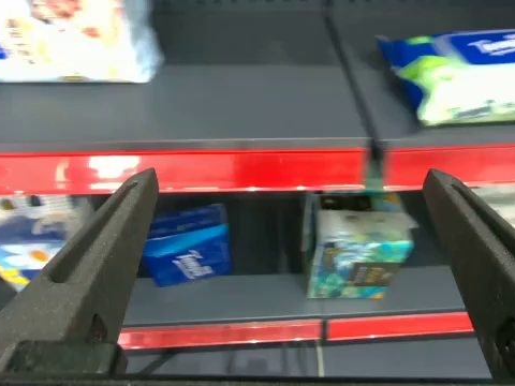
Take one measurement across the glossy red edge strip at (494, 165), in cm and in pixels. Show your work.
Actual size ≈ 3.7 cm
Edges: (494, 145), (495, 183)
Size in the image = √((495 - 494)² + (183 - 145)²) = 38 px
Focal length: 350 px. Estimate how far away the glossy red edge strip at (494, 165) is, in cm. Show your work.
Depth = focal length × actual size / size in the image = 350 × 3.7 / 38 = 34.1 cm
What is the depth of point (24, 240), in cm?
49.3
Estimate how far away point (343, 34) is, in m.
0.466
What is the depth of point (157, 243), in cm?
54.8
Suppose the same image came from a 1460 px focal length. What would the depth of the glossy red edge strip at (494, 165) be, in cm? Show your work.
Depth = focal length × actual size / size in the image = 1460 × 3.7 / 38 = 142.2 cm
